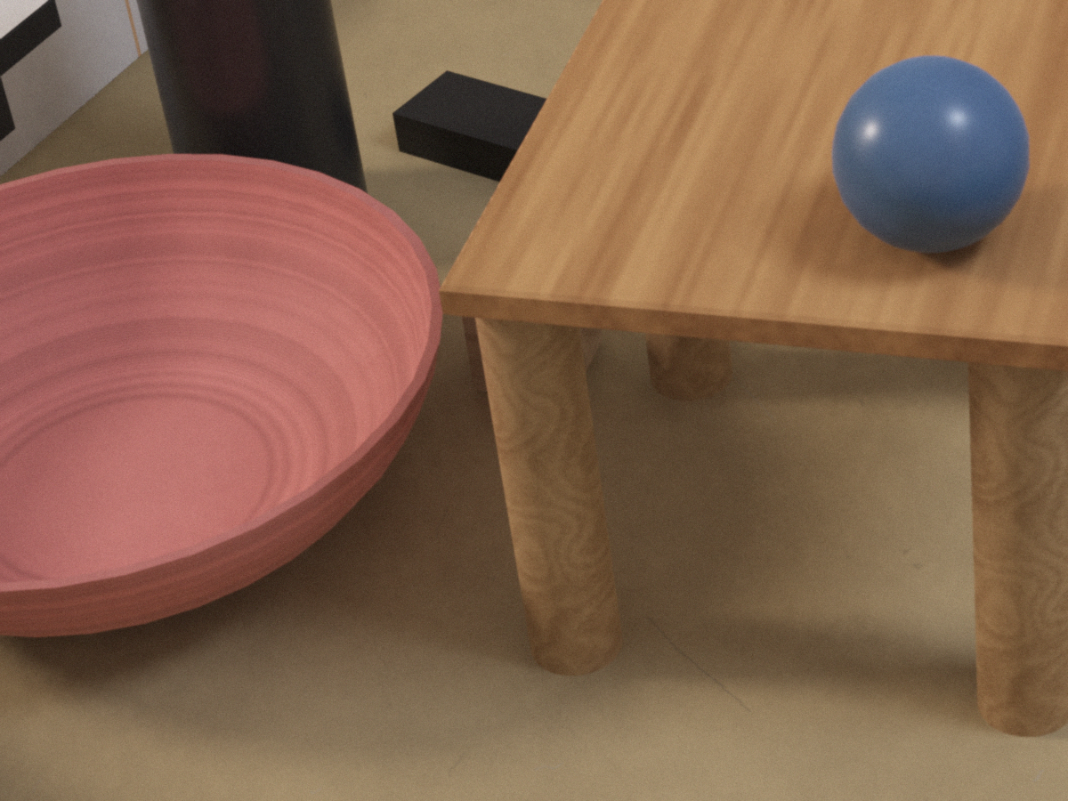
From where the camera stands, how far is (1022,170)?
1.745 ft

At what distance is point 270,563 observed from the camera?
2.051 ft

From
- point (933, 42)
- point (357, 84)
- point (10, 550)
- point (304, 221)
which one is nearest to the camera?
point (933, 42)

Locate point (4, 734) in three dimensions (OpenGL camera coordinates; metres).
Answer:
(-0.126, -0.079, -0.634)

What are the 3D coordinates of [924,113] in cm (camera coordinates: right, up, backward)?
(7.6, 5.6, -52.3)

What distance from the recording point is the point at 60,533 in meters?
0.685

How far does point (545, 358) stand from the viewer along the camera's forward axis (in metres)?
0.570

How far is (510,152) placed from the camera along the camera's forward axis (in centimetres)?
78.7

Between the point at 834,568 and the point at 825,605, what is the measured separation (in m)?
0.013

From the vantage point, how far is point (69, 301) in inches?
29.21

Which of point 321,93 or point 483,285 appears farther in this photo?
point 321,93

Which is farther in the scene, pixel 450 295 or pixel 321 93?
pixel 321 93

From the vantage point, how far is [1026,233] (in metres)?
0.550

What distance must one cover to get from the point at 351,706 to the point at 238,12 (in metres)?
0.203

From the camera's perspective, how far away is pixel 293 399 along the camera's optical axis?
715 millimetres

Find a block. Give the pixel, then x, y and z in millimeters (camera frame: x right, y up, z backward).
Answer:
[466,124], at (-20, 83, -800)

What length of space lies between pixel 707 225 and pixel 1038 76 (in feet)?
0.292

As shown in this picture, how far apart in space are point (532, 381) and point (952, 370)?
0.551ft
